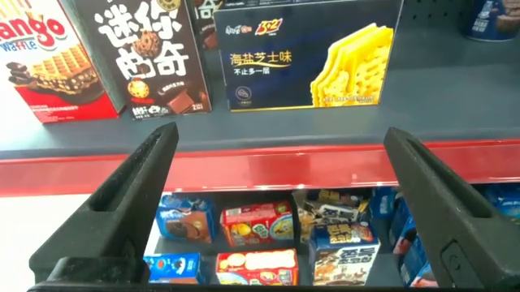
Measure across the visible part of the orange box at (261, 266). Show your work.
Physical size ≈ 14.5 cm
Edge pixels: (216, 266), (297, 266)
Size in the image = 297 - 216 = 81 px
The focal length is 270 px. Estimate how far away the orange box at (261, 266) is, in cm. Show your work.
Depth = focal length × physical size / size in the image = 270 × 14.5 / 81 = 48.3 cm
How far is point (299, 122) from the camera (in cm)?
27.3
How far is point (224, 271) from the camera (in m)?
0.473
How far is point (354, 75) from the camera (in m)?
0.267
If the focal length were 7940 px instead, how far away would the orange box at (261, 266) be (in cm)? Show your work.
Depth = focal length × physical size / size in the image = 7940 × 14.5 / 81 = 1421.4 cm
